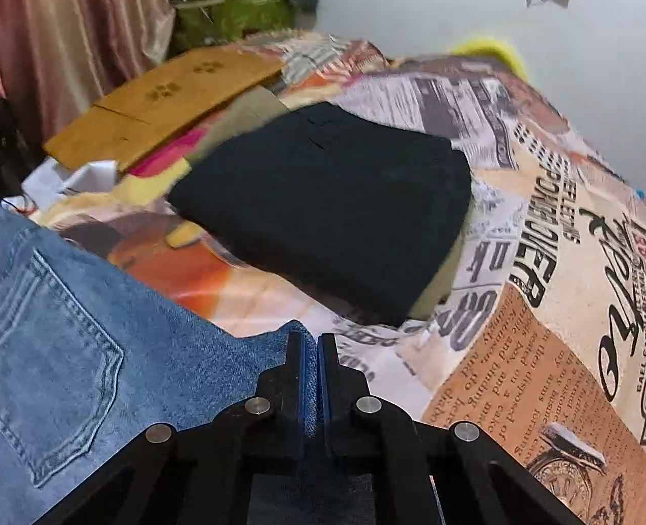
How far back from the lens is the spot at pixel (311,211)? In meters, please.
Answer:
~0.249 meters
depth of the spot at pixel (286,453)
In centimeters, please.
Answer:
~6.2 centimeters
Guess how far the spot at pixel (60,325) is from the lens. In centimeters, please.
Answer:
~13.7 centimeters
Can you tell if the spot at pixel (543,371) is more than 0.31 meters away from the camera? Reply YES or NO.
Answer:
NO
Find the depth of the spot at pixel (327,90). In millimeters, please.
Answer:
~537 millimeters
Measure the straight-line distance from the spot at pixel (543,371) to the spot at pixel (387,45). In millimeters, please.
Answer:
~1525 millimeters
